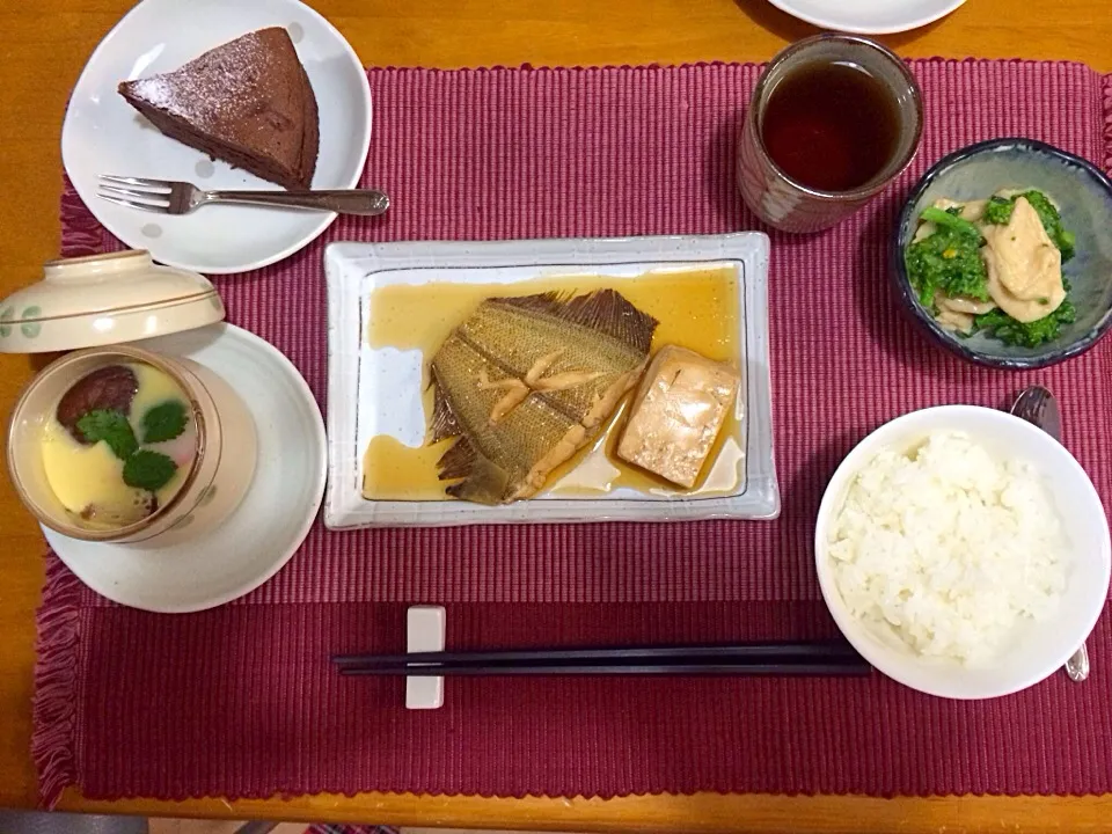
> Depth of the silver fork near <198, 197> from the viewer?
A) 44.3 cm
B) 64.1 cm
A)
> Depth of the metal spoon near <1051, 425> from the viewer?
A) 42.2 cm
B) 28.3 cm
A)
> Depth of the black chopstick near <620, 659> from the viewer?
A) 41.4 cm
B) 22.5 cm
A)
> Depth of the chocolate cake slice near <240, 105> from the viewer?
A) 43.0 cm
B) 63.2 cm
A)
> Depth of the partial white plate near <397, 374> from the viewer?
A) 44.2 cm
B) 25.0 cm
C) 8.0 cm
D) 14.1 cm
A)
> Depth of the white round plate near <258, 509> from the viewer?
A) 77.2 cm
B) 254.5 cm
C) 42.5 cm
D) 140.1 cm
C)
